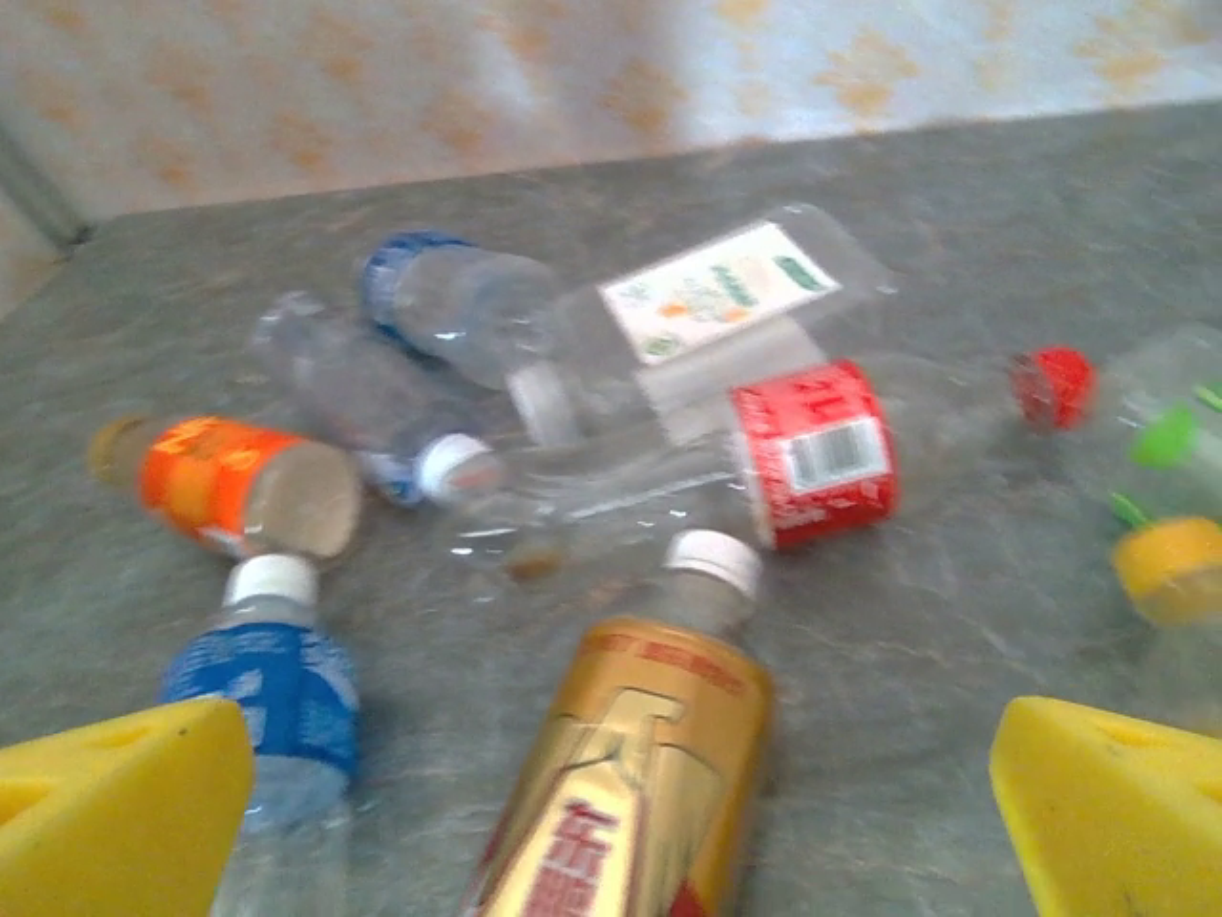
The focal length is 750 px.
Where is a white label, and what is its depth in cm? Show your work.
Pixel: (716, 287)
Opposite edges: (622, 330), (804, 252)
Apparent size = √((804 − 622)² + (330 − 252)²) = 198 px
Physical size ≈ 8.8 cm
Depth = focal length × physical size / apparent size = 750 × 8.8 / 198 = 33.3 cm
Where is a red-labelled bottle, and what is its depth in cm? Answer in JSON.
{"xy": [814, 449], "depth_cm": 25.1}
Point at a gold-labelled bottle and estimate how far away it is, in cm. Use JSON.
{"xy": [640, 767], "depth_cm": 18.8}
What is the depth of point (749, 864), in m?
0.225
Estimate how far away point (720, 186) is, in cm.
47.6
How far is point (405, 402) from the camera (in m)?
0.324
